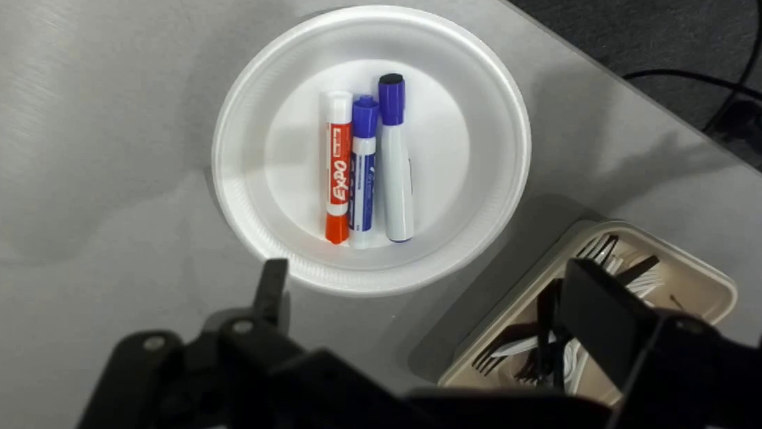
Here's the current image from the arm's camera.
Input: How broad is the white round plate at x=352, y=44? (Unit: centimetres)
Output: 21.9cm
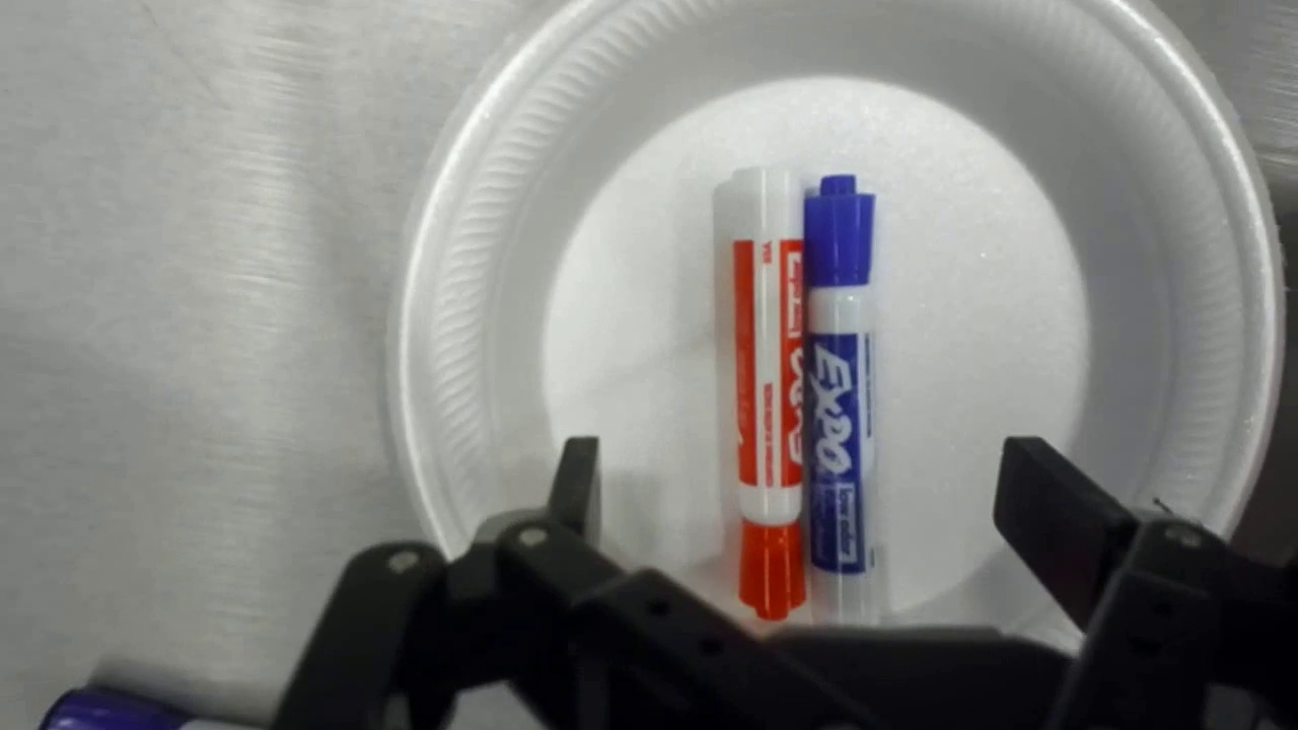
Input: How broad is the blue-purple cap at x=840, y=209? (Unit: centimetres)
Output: 1.7cm
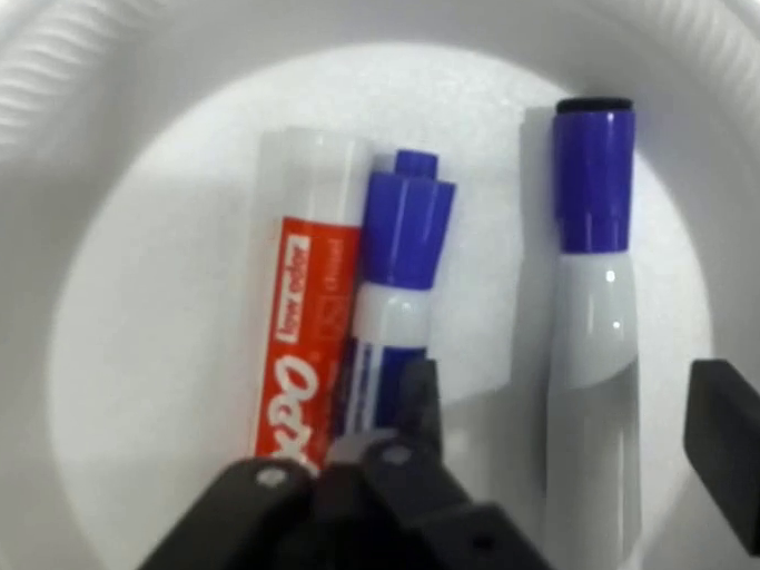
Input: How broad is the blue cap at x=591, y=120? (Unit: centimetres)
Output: 1.7cm
